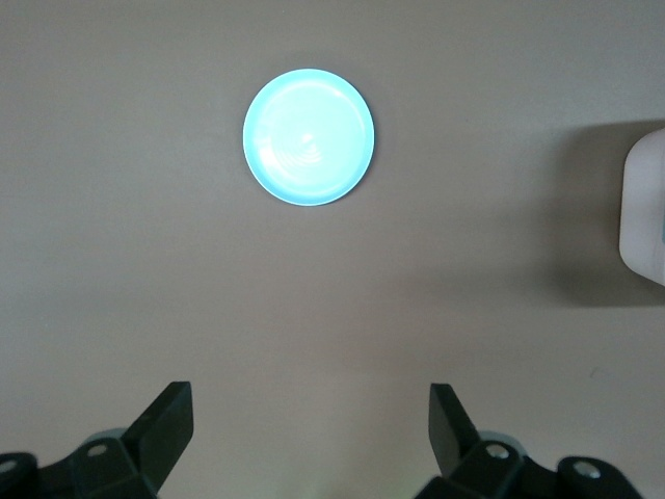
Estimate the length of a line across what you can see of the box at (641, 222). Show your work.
Real span ≈ 17.6 cm
Endpoints: (641, 138), (641, 276)
Apparent span = 276 - 138 = 138 px
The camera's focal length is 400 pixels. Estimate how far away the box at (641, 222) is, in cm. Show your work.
Depth = focal length * real span / apparent span = 400 * 17.6 / 138 = 51.0 cm
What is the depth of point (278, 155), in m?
0.580
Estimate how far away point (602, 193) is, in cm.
55.7
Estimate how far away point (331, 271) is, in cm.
61.0
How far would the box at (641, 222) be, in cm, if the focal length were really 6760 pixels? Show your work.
Depth = focal length * real span / apparent span = 6760 * 17.6 / 138 = 862.1 cm
